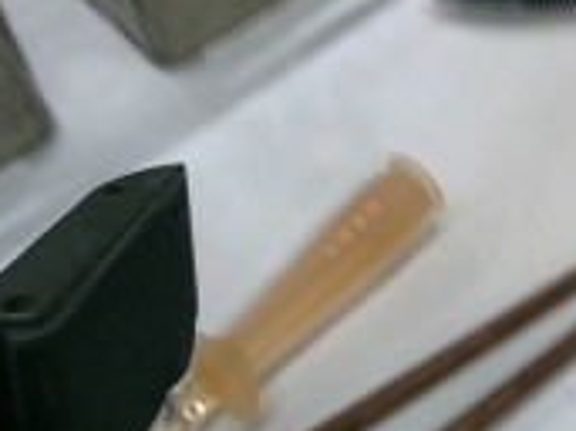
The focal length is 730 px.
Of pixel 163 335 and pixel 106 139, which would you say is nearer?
pixel 163 335

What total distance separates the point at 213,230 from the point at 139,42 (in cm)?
7.1

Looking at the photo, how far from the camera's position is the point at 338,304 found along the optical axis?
19.7 cm

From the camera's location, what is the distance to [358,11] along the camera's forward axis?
0.254 metres

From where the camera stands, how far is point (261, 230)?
0.699 feet

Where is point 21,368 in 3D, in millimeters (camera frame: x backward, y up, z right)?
(-68, -13, -22)

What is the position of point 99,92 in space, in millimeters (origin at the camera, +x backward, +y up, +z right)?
(-242, 40, -59)

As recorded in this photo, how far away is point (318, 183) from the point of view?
0.720 feet

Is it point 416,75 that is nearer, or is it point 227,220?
point 227,220

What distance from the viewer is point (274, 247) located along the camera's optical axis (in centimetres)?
21.0

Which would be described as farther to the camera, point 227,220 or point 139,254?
point 227,220

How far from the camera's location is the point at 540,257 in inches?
7.94

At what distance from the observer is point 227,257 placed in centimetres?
20.9

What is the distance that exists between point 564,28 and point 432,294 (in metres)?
0.115

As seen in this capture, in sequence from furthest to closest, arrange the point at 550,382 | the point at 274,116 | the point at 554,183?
the point at 274,116
the point at 554,183
the point at 550,382

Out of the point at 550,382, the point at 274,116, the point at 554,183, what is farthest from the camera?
the point at 274,116

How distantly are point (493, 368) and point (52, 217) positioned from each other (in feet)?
0.424

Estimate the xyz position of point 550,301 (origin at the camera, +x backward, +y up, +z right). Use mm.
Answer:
(-194, -24, 72)

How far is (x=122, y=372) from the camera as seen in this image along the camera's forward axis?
8.1 cm

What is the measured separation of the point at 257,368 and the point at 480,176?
0.285 ft

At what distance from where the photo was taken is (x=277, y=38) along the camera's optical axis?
0.819 ft

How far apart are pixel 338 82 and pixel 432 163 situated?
4.3 centimetres

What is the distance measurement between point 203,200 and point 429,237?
0.066 m
